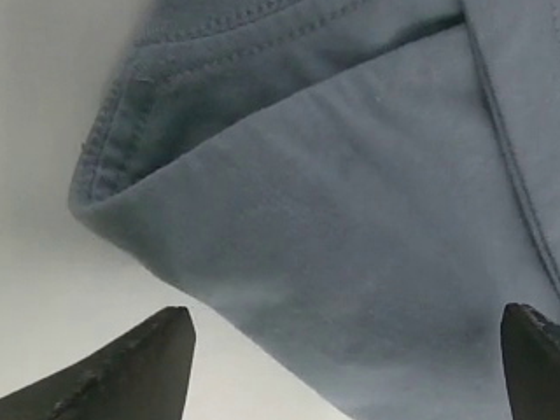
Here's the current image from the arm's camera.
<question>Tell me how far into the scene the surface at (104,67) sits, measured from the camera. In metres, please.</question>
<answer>I'd estimate 0.152 metres.</answer>
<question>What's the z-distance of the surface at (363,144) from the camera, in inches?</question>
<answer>The camera is 5.8 inches from the surface at (363,144).</answer>
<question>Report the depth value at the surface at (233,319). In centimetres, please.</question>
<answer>Depth: 14.7 centimetres.</answer>
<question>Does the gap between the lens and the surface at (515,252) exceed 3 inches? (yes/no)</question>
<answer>Yes</answer>
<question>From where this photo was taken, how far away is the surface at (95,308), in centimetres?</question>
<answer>About 16.6 centimetres.</answer>
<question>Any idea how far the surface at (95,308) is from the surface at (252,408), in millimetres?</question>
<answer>I'd say 47 millimetres.</answer>
